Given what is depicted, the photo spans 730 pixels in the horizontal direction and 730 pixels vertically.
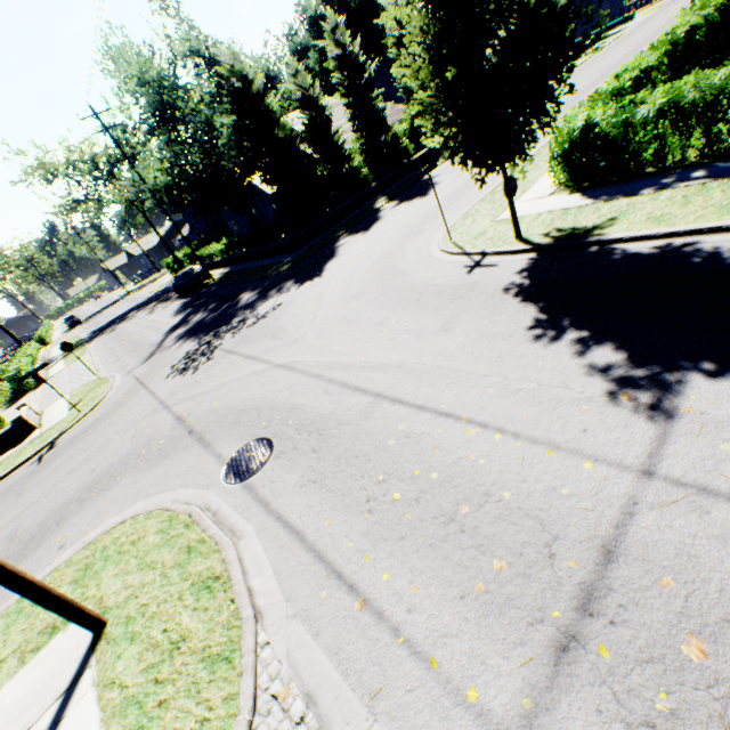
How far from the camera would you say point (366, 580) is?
4164mm

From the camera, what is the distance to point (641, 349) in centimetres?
505

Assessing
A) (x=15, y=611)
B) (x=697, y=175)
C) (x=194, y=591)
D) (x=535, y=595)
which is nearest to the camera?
(x=535, y=595)

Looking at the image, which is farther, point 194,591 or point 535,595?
point 194,591

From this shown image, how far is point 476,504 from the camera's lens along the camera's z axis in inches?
170

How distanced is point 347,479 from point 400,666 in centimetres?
248

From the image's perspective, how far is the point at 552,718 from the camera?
2703mm

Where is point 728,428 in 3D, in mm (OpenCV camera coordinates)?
(3744, 652, 3762)

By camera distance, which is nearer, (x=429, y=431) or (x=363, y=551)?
(x=363, y=551)

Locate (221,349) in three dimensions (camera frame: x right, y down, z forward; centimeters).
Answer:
(-533, -57, 1360)

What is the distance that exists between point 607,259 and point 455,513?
606 centimetres

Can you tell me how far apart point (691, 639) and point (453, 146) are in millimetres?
9434

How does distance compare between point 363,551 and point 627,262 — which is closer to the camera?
point 363,551

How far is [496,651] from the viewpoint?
124 inches

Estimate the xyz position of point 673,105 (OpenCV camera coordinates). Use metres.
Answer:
(6.79, -5.71, 8.03)

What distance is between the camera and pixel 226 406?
9469 millimetres

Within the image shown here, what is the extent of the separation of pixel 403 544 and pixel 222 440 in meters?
5.28

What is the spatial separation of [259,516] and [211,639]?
1702 mm

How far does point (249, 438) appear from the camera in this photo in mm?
7723

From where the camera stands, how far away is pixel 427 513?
450 centimetres

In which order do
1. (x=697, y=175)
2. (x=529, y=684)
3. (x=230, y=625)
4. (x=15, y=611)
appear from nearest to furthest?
1. (x=529, y=684)
2. (x=230, y=625)
3. (x=15, y=611)
4. (x=697, y=175)

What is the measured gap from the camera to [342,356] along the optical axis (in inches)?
348

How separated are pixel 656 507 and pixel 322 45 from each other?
31728mm
